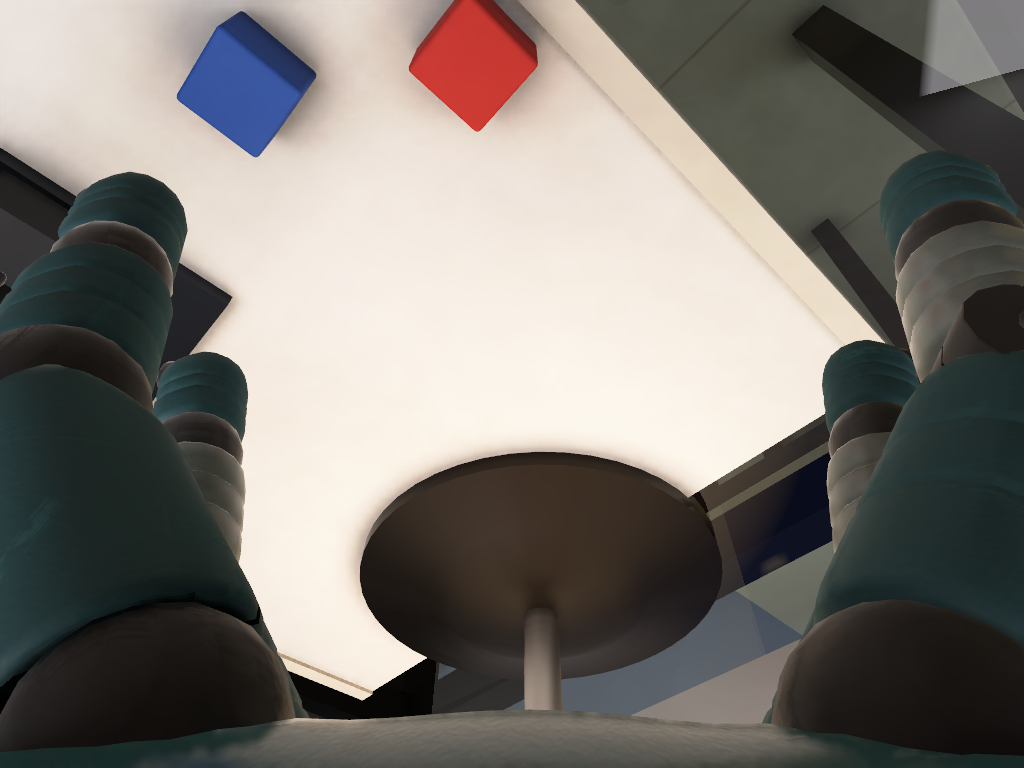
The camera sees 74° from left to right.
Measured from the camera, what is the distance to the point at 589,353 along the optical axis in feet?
1.235

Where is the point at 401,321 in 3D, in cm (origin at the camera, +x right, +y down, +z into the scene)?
(-5.9, -3.3, 36.4)

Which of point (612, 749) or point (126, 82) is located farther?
point (126, 82)

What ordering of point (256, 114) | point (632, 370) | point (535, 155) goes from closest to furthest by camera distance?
point (256, 114), point (535, 155), point (632, 370)

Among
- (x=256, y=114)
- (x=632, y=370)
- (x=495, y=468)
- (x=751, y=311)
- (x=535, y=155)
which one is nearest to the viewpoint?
(x=256, y=114)

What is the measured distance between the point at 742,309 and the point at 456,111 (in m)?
0.181

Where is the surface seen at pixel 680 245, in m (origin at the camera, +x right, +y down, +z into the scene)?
(0.082, -0.068, 0.335)

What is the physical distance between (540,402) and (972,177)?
30.6cm

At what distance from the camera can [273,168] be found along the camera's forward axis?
1.022ft

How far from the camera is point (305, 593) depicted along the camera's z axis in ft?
1.708

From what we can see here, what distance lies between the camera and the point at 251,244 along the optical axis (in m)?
0.336

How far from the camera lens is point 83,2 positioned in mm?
270

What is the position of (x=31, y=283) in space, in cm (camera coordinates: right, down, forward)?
(-5.9, -1.2, 8.4)

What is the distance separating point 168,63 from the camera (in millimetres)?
284

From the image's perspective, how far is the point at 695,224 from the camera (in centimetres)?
32.8

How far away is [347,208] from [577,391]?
161 millimetres

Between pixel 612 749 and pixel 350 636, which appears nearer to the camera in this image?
pixel 612 749

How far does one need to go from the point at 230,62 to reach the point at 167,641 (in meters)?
0.267

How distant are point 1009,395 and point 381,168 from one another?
0.289m

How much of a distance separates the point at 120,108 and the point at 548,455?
28.1 cm

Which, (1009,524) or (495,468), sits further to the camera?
(495,468)

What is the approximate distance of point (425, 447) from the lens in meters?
0.422

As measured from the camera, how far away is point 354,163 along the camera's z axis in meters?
0.310
